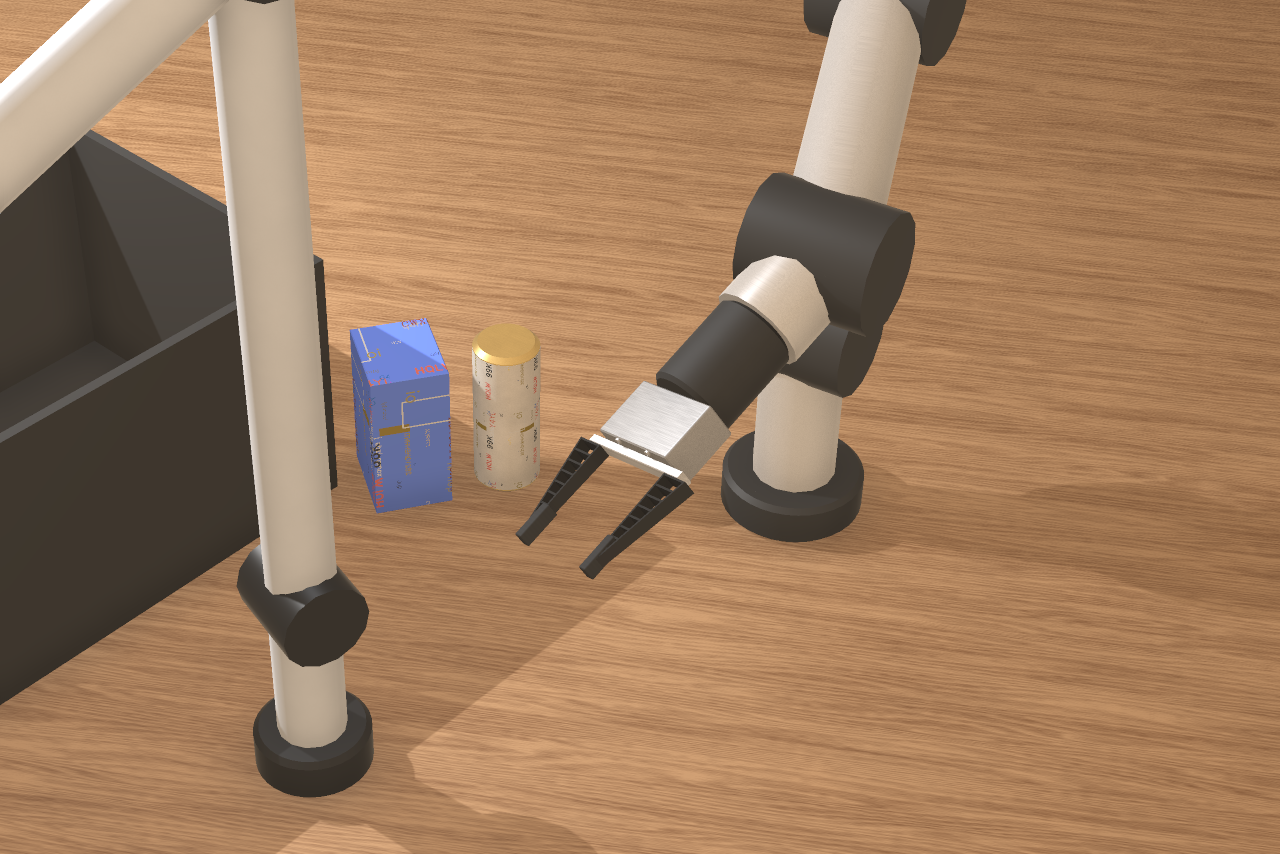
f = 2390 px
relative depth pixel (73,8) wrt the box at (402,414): 0.68 m
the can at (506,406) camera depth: 1.86 m
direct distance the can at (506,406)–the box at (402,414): 0.08 m
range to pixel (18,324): 1.97 m
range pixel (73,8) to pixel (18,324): 0.65 m
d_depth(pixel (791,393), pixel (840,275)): 0.28 m
